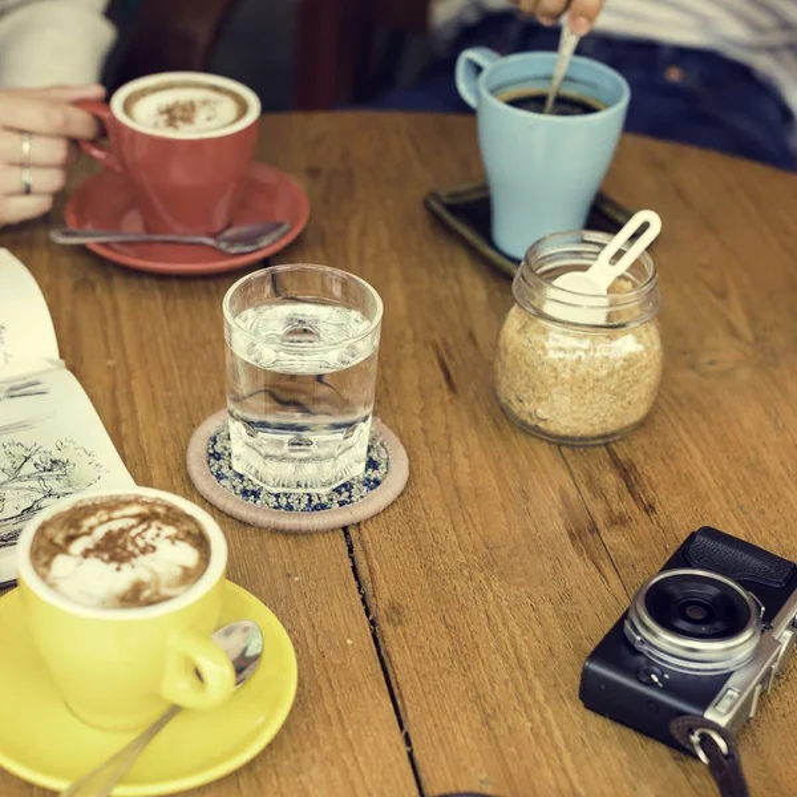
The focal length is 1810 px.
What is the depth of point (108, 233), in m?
1.051
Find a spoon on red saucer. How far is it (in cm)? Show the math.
Pixel: (219, 241)
Edges: (49, 235), (280, 235)
Apparent size = 280 - 49 = 231 px
Actual size ≈ 13.6 cm
Distance from the camera = focal length * actual size / apparent size = 1810 * 13.6 / 231 = 106.6 cm
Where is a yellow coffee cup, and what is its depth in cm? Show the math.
Pixel: (129, 639)
Edges: (20, 567), (227, 695)
Apparent size = sqrt((227 - 20)^2 + (695 - 567)^2) = 243 px
Actual size ≈ 9.8 cm
Distance from the camera = focal length * actual size / apparent size = 1810 * 9.8 / 243 = 73.0 cm
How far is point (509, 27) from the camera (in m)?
1.426
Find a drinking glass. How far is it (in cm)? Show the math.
Pixel: (300, 376)
Edges: (298, 490), (303, 265)
Apparent size = sqrt((303 - 298)^2 + (490 - 265)^2) = 225 px
Actual size ≈ 11.1 cm
Distance from the camera = focal length * actual size / apparent size = 1810 * 11.1 / 225 = 89.3 cm
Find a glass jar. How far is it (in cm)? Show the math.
Pixel: (578, 346)
Edges: (575, 444), (583, 231)
Apparent size = sqrt((583 - 575)^2 + (444 - 231)^2) = 213 px
Actual size ≈ 10.8 cm
Distance from the camera = focal length * actual size / apparent size = 1810 * 10.8 / 213 = 91.8 cm
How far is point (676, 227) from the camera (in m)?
1.129
